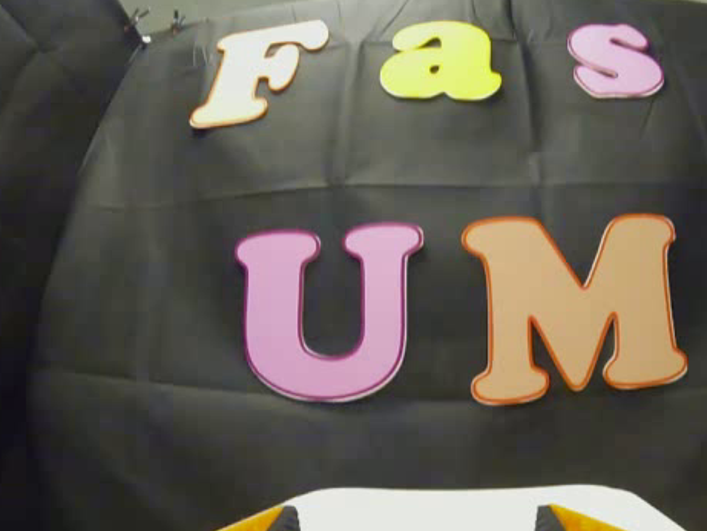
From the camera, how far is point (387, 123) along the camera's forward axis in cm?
78.1

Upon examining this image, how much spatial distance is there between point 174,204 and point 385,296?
0.421 meters

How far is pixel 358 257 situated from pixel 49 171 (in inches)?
23.45

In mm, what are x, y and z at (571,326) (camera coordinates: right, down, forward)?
(301, 96, 621)

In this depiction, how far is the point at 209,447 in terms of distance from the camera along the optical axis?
2.228 ft

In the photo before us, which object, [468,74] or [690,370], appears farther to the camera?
[468,74]

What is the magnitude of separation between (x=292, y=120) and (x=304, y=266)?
308 mm

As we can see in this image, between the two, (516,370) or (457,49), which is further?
(457,49)

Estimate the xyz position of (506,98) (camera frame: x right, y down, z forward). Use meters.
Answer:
(0.255, -0.327, 0.758)

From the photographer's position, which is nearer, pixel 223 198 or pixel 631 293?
pixel 631 293

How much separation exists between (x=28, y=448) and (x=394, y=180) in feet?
2.668

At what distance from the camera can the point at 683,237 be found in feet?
2.043

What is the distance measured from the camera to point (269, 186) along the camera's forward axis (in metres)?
0.780

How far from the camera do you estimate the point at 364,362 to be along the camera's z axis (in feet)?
2.209

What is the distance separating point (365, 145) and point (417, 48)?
0.896ft

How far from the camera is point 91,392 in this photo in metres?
0.717

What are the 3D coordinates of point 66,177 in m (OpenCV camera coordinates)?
(-0.552, -0.190, 0.800)

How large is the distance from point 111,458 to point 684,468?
0.901 metres

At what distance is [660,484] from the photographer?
532mm

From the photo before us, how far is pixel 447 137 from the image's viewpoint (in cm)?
75.0

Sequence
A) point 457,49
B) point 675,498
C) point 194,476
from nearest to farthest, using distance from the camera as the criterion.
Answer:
point 675,498, point 194,476, point 457,49

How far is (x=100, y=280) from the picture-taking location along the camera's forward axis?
78.1 cm

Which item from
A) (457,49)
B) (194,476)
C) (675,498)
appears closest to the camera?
(675,498)
